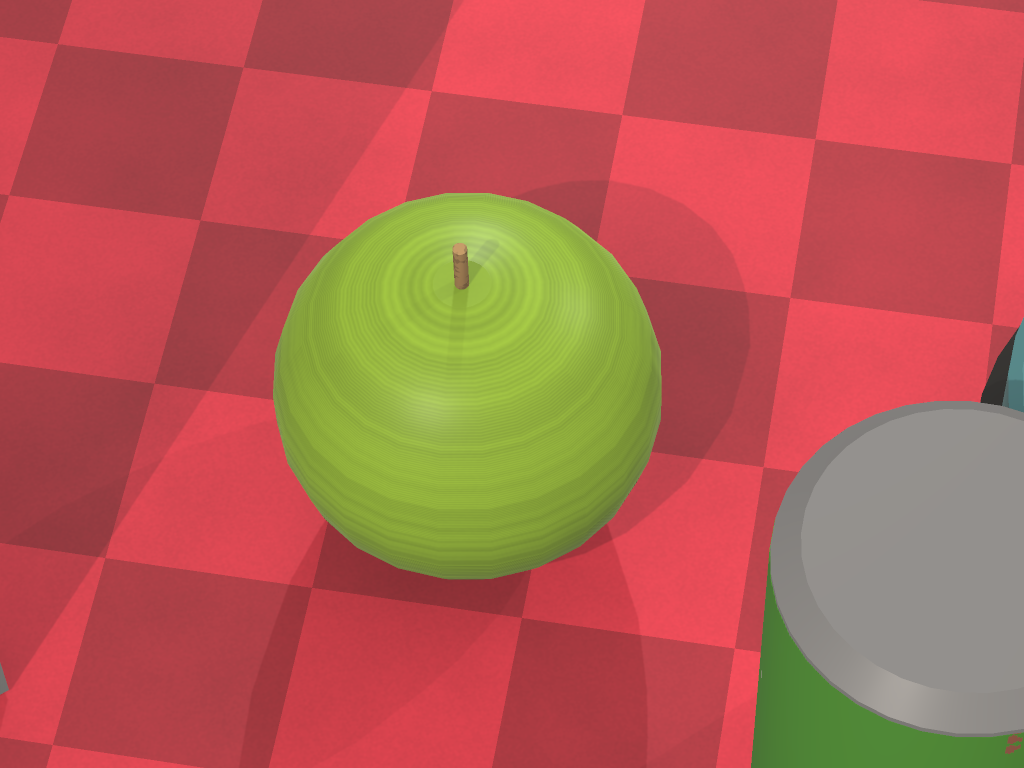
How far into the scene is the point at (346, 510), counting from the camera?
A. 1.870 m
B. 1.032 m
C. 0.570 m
C.
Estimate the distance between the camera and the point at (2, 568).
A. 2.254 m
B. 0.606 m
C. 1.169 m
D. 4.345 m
B.
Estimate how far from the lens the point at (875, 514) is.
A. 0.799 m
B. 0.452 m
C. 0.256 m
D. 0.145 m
B.
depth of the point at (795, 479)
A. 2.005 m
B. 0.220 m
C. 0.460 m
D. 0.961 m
C.
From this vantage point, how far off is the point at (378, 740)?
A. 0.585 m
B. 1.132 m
A.
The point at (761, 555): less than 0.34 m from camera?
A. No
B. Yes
A.
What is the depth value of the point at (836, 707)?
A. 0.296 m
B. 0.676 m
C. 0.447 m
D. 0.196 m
C.
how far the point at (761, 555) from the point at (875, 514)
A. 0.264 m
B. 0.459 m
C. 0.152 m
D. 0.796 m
C.
